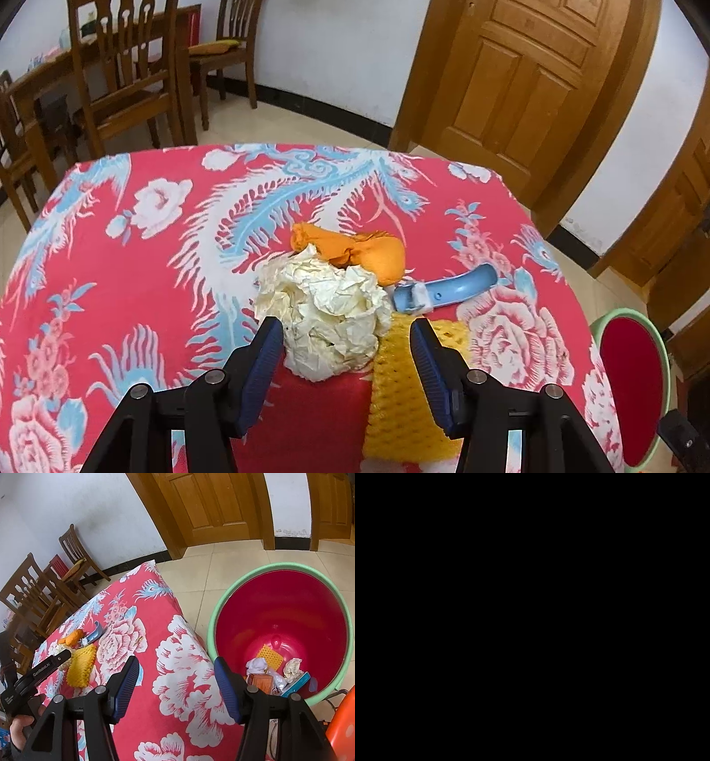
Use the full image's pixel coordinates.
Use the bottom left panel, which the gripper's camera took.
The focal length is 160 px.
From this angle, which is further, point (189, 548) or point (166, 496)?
point (189, 548)

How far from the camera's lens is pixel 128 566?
1719 mm

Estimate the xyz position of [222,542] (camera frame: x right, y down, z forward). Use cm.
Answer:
(44.9, -74.7, 136.7)

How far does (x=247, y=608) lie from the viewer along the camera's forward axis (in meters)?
0.30

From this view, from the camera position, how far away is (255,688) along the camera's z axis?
0.07 meters

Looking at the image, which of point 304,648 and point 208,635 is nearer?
point 208,635

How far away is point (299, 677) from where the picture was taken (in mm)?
275

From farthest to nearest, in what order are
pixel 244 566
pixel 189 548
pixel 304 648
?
pixel 189 548 → pixel 244 566 → pixel 304 648

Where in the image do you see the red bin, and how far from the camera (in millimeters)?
(279,608), 297 millimeters

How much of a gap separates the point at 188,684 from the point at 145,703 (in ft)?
0.20

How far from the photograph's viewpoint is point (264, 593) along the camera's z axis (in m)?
0.28

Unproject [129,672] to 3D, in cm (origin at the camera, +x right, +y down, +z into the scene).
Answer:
(-3.2, 3.6, 9.3)

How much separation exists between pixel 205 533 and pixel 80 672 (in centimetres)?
151.5

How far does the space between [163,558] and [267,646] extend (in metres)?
1.38

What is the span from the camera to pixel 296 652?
323mm

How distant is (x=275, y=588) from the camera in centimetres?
26.4

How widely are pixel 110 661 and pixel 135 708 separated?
9.8 centimetres

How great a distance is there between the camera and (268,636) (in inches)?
15.12
